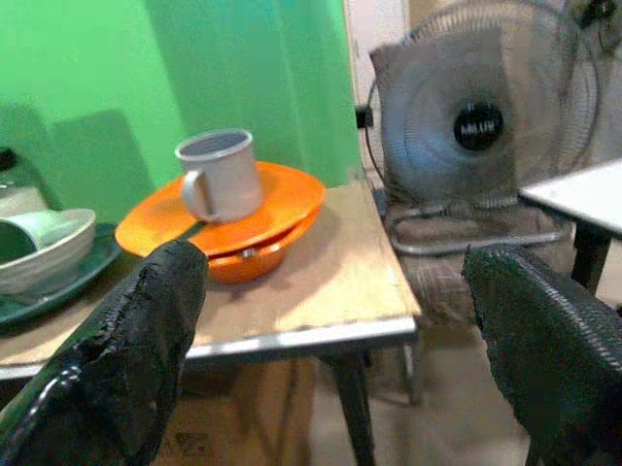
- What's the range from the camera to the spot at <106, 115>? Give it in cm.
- Roughly 54.1 cm.
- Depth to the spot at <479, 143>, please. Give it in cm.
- The depth is 77.2 cm.
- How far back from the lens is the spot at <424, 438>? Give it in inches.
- It's 34.0 in away.
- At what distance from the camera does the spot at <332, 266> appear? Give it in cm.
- 39.9 cm.
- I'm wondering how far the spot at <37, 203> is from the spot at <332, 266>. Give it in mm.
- It comes to 456 mm.
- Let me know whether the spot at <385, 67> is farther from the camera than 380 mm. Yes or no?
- Yes.
